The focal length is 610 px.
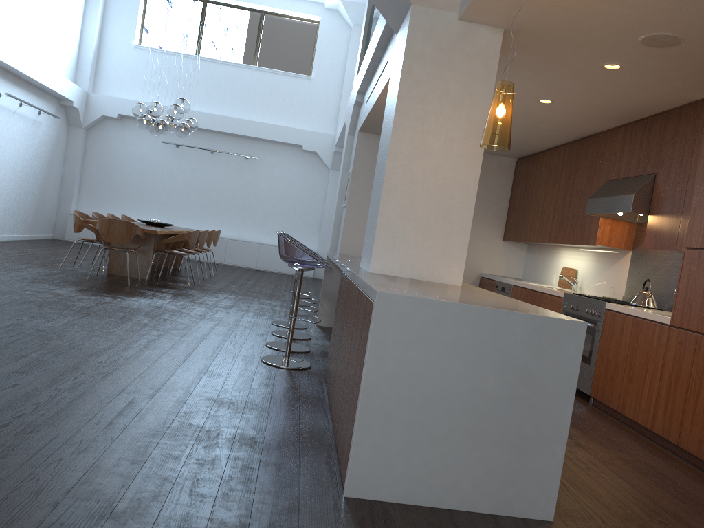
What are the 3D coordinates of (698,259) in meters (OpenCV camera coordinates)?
(2.25, -0.03, 3.96)

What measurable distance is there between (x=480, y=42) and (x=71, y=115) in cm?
1194

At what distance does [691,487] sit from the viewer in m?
3.32

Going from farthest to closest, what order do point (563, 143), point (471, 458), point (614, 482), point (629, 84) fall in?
point (563, 143)
point (629, 84)
point (614, 482)
point (471, 458)

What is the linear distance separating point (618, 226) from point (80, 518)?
529cm

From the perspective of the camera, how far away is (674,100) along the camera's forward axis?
472 cm

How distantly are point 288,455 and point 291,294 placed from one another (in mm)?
7063

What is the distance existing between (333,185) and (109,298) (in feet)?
26.6

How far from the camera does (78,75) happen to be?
1354cm

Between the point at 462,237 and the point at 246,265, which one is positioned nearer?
the point at 462,237

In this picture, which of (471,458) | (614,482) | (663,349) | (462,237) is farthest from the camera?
(663,349)

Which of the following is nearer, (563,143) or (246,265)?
(563,143)

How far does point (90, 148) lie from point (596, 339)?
12.4 meters

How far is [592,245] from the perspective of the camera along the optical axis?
19.3 feet

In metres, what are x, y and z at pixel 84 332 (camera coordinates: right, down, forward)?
(-2.10, 0.54, 4.77)

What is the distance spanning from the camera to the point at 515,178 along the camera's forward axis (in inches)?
329

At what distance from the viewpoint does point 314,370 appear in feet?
15.5

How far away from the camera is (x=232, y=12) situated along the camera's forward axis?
14.4m

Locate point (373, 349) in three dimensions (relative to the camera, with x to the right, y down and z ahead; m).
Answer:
(0.09, 0.35, 2.48)

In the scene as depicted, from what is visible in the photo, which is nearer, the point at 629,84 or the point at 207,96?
the point at 629,84

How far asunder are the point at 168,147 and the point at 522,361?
12.9 meters

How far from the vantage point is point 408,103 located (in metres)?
3.81

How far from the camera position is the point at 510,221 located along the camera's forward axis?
832 centimetres
